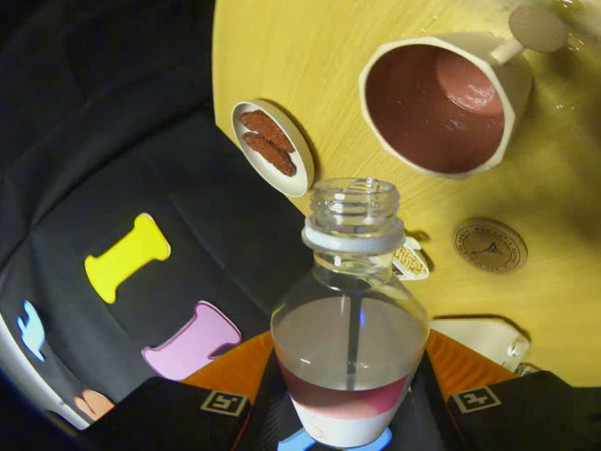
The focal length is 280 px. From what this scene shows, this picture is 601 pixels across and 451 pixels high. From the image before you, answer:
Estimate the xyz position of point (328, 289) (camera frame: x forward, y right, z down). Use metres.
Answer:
(0.096, 0.009, 0.026)

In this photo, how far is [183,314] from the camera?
644 mm

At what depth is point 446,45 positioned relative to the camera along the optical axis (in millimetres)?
76

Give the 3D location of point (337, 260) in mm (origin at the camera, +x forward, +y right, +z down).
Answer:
(89, 12, 13)

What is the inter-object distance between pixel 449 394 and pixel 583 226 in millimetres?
226

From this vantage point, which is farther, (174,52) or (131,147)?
(131,147)

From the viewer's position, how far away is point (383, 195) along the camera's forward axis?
0.085m

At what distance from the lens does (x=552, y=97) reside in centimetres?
10.9

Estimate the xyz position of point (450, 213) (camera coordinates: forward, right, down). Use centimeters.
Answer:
(28.5, 17.2, -1.5)

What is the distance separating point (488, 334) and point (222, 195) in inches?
28.76

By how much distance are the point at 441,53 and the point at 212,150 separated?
795 mm

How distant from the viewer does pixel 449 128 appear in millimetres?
150

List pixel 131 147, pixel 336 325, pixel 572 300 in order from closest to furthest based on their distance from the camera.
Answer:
pixel 336 325, pixel 572 300, pixel 131 147

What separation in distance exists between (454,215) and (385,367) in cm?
25.5

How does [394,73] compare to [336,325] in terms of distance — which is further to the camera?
[394,73]

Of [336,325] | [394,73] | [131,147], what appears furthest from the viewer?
[131,147]

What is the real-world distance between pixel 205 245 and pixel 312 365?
67.5 centimetres

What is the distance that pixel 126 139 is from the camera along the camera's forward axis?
75.7 cm

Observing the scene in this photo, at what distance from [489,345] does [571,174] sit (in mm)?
299

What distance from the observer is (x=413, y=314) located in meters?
0.093

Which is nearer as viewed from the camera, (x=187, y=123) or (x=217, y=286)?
(x=217, y=286)

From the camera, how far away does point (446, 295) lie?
442 mm

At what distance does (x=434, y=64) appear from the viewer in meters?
0.145
